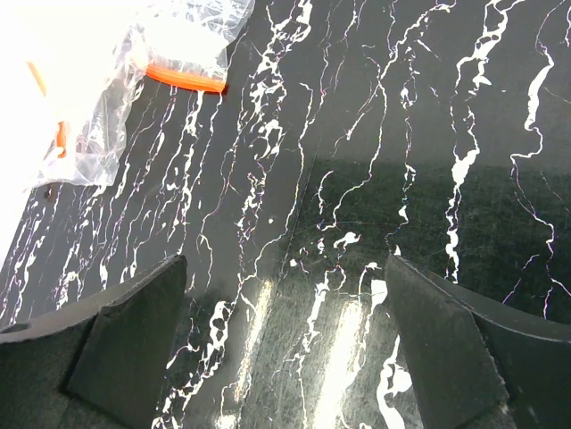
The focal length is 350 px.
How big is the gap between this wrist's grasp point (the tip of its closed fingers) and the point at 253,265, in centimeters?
18.6

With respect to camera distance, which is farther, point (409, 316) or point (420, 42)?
point (420, 42)

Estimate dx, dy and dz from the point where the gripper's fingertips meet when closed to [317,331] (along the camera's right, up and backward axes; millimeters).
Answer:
(24, -71, -132)

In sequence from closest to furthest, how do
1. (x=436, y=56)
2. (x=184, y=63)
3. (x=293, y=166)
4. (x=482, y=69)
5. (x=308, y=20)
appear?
(x=482, y=69) < (x=436, y=56) < (x=293, y=166) < (x=308, y=20) < (x=184, y=63)

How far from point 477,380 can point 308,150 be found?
0.273m

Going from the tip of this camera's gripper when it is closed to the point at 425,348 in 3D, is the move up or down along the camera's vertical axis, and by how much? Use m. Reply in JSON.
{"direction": "down", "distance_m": 0.021}

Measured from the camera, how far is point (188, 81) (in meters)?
0.450

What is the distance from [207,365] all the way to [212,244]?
0.117 meters

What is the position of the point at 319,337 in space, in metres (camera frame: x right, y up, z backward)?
(0.025, -0.095, -0.278)

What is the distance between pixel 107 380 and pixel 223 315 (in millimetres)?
255

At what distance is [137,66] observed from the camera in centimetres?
53.4

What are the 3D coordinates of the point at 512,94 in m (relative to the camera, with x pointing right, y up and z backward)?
(0.160, 0.089, -0.248)

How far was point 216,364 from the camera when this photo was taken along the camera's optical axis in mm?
325

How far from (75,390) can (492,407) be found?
0.088m

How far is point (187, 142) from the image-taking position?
432 mm

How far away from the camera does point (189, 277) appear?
1.219ft

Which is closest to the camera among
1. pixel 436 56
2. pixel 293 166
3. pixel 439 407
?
pixel 439 407

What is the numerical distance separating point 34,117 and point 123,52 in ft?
0.910

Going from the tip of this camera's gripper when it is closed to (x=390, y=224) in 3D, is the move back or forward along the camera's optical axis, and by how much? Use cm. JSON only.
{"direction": "forward", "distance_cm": 12.2}

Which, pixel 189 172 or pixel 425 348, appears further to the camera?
pixel 189 172

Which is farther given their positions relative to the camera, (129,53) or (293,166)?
(129,53)

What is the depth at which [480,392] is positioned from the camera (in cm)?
7.7

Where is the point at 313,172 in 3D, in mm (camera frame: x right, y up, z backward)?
(23, 42, -322)

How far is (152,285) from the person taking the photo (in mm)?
113

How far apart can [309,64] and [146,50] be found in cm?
27.7

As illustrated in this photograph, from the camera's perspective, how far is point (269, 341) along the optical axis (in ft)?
0.987

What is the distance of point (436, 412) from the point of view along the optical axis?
3.96 inches
